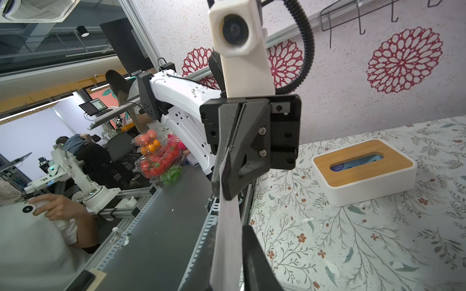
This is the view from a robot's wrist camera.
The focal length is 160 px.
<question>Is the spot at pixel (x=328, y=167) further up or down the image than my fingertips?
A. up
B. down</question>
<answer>A</answer>
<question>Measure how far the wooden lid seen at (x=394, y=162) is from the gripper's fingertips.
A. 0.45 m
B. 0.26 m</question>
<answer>A</answer>
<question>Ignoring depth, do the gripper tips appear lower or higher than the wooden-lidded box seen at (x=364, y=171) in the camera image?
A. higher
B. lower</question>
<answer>B</answer>
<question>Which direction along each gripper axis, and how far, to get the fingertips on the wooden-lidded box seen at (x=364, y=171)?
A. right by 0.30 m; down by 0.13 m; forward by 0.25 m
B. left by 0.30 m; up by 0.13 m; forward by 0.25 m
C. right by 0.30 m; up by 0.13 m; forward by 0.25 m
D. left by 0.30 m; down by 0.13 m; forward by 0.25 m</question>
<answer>A</answer>
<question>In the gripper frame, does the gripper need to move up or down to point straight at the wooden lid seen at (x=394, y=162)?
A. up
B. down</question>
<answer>B</answer>
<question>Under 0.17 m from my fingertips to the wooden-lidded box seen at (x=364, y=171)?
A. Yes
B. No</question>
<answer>B</answer>
